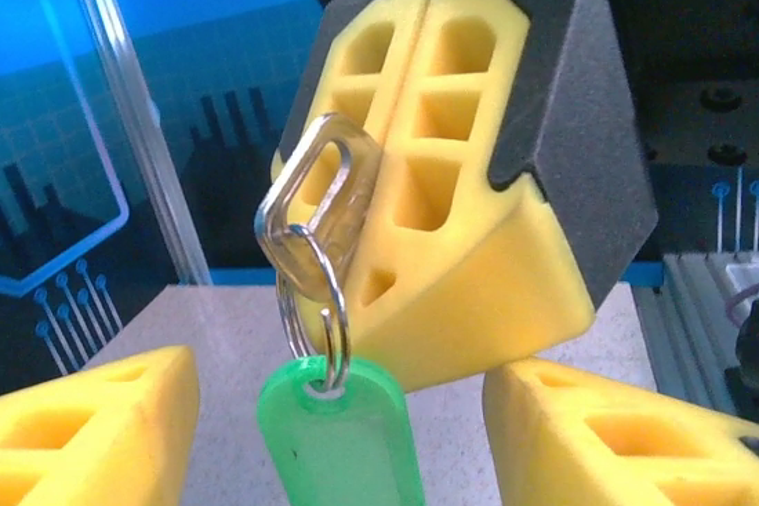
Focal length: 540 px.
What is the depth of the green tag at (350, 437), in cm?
8.3
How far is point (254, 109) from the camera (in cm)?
80.8
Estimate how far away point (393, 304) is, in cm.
7.2
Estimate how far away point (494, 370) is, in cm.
8.9
